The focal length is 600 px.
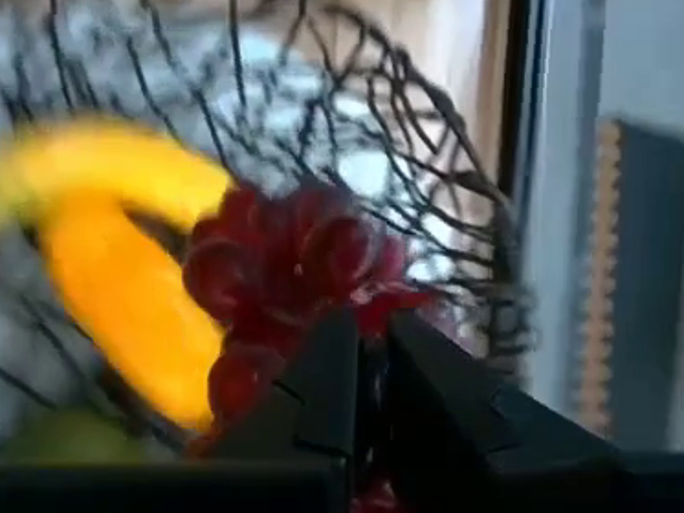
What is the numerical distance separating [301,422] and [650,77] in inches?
84.45

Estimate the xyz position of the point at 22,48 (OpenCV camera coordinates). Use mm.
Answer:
(-145, -95, 261)

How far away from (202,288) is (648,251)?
2.024m

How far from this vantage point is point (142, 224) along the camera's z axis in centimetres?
24.7

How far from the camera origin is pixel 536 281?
42.2 cm

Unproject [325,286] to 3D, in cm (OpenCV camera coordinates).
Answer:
(-0.3, 0.6, 12.2)

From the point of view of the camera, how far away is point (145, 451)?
29.0cm

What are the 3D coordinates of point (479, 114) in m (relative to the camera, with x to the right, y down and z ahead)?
(0.093, -0.096, 0.401)

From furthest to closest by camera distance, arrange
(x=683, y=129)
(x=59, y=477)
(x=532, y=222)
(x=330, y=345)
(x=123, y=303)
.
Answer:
(x=683, y=129) → (x=532, y=222) → (x=123, y=303) → (x=330, y=345) → (x=59, y=477)

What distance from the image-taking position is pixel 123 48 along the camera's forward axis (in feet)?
0.926

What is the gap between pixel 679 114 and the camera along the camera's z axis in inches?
77.30

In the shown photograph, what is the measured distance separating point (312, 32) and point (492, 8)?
0.144m

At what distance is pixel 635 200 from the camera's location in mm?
1856

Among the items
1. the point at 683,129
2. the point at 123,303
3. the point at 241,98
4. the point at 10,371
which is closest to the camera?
the point at 123,303

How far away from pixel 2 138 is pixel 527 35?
0.324m

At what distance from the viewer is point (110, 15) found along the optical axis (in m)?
0.280

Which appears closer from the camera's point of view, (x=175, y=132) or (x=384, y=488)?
(x=384, y=488)

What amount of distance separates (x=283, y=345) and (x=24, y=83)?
8.44 inches

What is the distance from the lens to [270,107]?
32.0 centimetres

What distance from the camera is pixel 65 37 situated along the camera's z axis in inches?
10.62

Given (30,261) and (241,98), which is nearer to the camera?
(30,261)

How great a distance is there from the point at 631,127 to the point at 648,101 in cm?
12.3

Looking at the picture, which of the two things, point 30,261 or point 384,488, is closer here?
point 384,488
